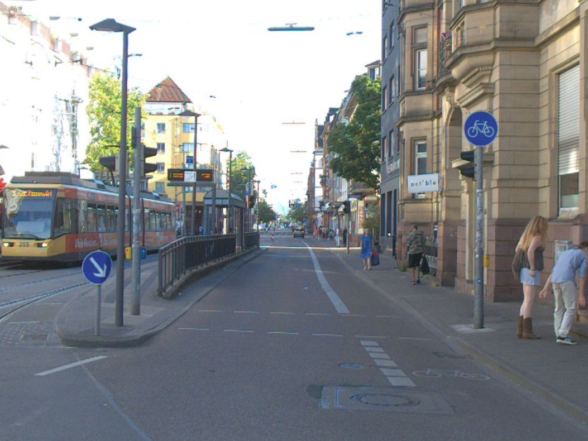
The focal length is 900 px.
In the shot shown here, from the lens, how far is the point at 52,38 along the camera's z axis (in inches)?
3009

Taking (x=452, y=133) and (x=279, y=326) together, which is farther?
(x=452, y=133)

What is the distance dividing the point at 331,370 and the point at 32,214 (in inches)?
996

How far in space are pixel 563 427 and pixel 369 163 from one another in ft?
180

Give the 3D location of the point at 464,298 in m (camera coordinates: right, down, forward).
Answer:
(4.11, 1.79, 21.72)

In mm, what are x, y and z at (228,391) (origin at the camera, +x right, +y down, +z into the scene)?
(-572, 1435, 7937)

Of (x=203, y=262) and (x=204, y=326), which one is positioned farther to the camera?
(x=203, y=262)

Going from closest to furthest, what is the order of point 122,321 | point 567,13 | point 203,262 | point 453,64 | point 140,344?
point 140,344
point 122,321
point 567,13
point 453,64
point 203,262

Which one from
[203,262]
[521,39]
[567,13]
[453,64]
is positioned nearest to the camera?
[567,13]

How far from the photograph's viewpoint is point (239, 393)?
7694 mm

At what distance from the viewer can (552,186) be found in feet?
62.8

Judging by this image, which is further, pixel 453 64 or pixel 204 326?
pixel 453 64

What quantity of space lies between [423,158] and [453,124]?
10351mm

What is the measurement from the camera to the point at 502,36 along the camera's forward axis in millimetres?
19992

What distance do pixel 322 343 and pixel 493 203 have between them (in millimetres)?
9196

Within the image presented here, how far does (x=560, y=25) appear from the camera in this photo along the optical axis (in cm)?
1844

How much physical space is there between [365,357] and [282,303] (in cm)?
912

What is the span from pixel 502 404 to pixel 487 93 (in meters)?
13.4

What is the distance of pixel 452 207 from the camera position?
86.8 ft

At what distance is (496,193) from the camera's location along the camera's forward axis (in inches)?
794

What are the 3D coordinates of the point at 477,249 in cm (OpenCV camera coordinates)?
(459, 68, 2256)

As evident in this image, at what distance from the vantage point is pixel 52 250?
32.4m

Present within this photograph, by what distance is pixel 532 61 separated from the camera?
2002 cm
